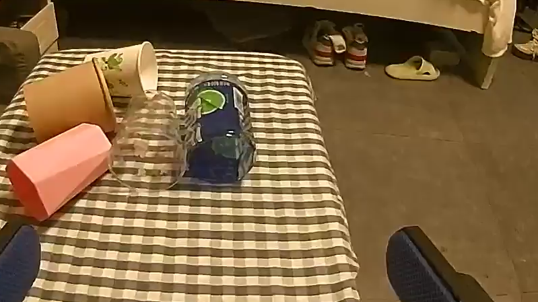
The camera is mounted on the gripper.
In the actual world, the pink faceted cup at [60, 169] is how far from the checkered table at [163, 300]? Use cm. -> 15 cm
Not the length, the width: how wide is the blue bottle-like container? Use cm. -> 6 cm
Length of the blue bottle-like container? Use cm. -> 12 cm
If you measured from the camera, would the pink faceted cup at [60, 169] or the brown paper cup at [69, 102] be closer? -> the pink faceted cup
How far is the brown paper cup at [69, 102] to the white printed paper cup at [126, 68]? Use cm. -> 9 cm
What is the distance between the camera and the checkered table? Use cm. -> 31 cm
